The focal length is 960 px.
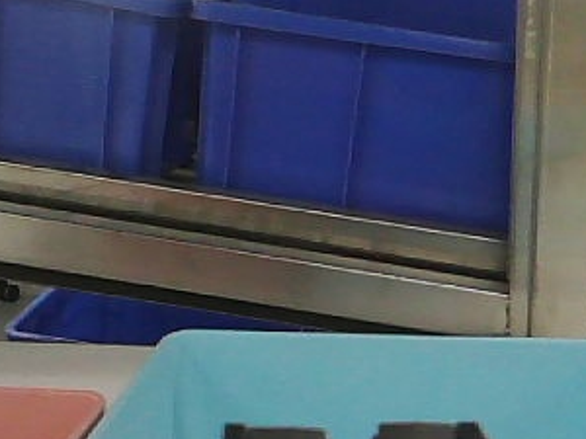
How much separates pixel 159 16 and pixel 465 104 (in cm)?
25.3

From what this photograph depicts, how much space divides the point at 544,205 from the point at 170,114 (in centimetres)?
33.9

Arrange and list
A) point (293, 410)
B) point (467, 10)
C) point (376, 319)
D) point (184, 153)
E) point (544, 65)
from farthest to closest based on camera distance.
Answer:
point (467, 10), point (184, 153), point (376, 319), point (544, 65), point (293, 410)

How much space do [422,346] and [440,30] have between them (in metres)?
0.58

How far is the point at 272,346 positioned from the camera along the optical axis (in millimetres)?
482

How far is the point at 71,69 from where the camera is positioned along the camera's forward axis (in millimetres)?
797

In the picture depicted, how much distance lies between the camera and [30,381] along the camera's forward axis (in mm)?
682

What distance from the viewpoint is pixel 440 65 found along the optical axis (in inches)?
28.70

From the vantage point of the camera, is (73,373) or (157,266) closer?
(73,373)

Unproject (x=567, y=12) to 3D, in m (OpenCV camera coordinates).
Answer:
(0.178, -0.135, 0.620)

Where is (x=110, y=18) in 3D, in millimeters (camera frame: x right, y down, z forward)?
(-144, -159, 781)

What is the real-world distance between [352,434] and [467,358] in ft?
0.24

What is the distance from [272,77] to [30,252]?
0.782ft

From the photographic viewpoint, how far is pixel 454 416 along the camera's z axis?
481 millimetres

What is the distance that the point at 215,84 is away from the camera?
0.78 m

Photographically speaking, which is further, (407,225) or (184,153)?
(184,153)

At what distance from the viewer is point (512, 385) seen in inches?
18.27

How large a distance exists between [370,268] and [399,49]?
169 millimetres

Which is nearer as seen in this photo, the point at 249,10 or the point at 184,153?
the point at 249,10

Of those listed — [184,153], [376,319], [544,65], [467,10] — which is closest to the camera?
[544,65]

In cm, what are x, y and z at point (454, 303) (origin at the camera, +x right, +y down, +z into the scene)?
(12.0, 6.3, 71.6)

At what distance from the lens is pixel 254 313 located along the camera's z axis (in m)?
0.78

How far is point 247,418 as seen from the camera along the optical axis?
0.50 metres
